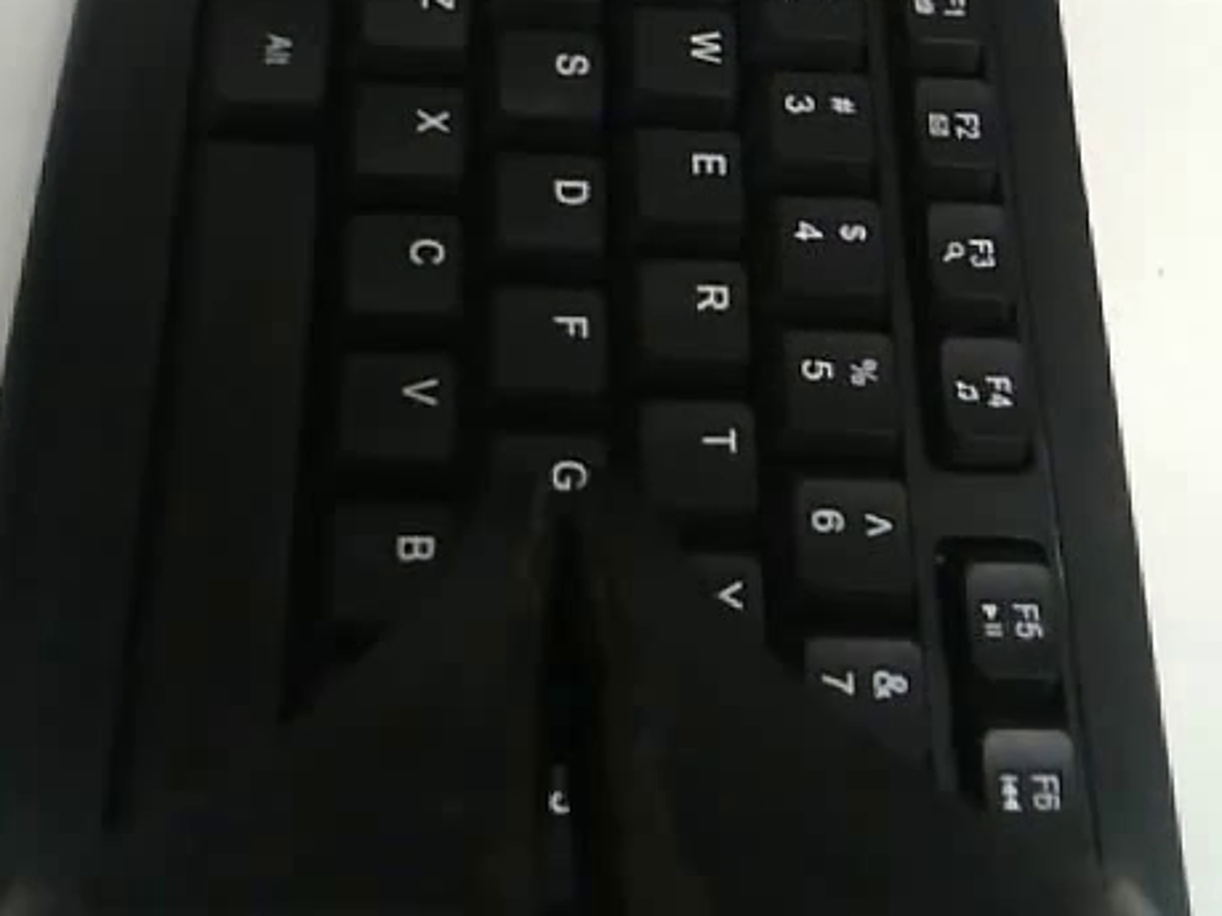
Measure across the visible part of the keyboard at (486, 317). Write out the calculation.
Real span ≈ 14.2 cm
Edges: (15, 327), (1099, 306)
Apparent span = sqrt((1099 - 15)^2 + (327 - 306)^2) = 1084 px
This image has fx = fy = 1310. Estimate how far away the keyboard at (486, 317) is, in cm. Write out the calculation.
Distance from the camera = focal length * real span / apparent span = 1310 * 14.2 / 1084 = 17.2 cm
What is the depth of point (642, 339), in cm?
16.8
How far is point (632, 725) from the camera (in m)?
0.074
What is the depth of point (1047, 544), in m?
0.166
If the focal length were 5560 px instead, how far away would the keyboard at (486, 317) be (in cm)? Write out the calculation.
Distance from the camera = focal length * real span / apparent span = 5560 * 14.2 / 1084 = 72.8 cm
